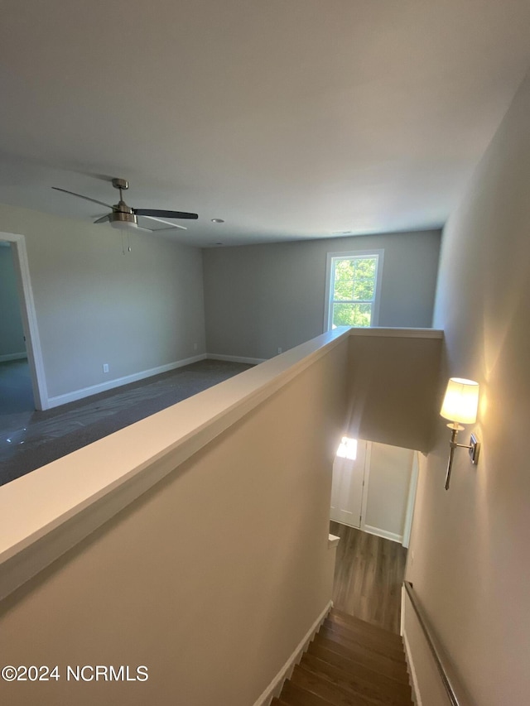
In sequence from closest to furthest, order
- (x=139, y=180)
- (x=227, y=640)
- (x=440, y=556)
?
(x=227, y=640), (x=440, y=556), (x=139, y=180)

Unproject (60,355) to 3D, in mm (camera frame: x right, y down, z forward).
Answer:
(-2829, 34, 4004)

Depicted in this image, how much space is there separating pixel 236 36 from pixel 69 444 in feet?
11.3

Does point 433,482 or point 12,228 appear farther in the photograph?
point 12,228

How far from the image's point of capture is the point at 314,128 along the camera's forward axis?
1.78m

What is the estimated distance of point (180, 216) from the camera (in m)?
2.62

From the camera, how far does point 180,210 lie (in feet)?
11.6

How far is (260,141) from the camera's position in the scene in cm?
194

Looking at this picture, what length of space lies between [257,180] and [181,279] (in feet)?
12.2

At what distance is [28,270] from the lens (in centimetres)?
358

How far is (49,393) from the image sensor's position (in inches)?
154

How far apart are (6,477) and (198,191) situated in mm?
3107

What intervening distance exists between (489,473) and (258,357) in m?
5.09

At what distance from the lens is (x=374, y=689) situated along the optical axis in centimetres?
210

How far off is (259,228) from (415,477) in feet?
14.7

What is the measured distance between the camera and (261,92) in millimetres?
1468

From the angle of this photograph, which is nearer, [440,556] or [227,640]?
[227,640]

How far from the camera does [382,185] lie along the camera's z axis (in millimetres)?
2707

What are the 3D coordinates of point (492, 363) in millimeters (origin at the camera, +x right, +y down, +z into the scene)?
(1175, 56, 1499)

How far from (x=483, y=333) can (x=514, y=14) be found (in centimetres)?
133

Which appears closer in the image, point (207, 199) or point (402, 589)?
point (207, 199)

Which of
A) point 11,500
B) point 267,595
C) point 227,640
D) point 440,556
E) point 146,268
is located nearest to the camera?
point 11,500

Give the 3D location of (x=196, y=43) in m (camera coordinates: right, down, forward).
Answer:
(-0.28, -1.28, 1.19)
